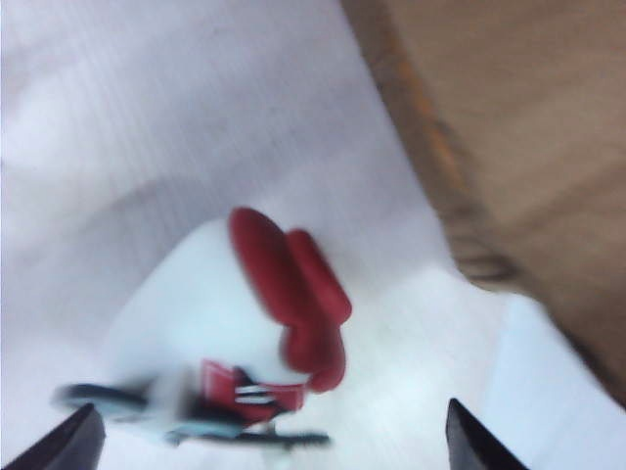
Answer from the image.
Can you tell how far the doll at 230,333 is from the camera? In centimetres, please. Leave out the unit.
11.7
Estimate the distance between the camera and point 469,179. In centimetres, please. Leave out the unit.
7.7
How far back from the lens is point 227,25? In centimetres, please. Leave out the unit.
19.1
Point 591,434 and point 447,195: which is further from the camera?
point 591,434
Work out how far point 104,113 is from the camera's viewpoint. In centimetres, please. Leave out the unit.
17.3
